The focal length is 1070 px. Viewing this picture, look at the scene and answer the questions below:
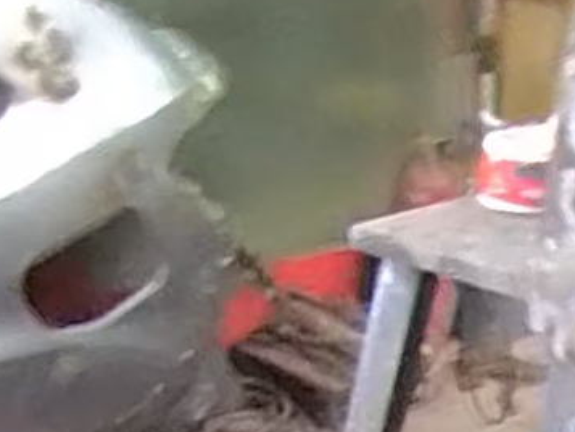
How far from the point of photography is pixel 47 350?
65.53 inches

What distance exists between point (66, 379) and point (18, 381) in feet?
0.224

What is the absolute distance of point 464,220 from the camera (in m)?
1.126

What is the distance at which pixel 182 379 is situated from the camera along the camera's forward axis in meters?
1.855

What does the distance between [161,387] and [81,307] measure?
20.2 centimetres

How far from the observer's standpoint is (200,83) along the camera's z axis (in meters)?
1.941

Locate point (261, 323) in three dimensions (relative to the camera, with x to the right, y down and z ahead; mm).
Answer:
(-41, 199, 2039)

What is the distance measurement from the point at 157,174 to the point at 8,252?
0.844ft

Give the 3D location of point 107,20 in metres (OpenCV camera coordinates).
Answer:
(-0.285, -0.321, 1.829)

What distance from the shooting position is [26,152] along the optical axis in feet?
5.674

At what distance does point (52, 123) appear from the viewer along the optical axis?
174.0cm

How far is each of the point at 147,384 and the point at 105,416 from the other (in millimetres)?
81

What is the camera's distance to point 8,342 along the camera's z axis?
1659mm

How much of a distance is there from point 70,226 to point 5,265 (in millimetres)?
109

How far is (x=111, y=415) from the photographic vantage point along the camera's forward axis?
177.3 cm

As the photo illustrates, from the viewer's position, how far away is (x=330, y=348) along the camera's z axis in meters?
2.025

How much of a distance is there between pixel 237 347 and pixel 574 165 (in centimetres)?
153.4

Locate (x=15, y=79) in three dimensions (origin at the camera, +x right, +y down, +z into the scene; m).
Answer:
(-0.399, -0.206, 1.715)
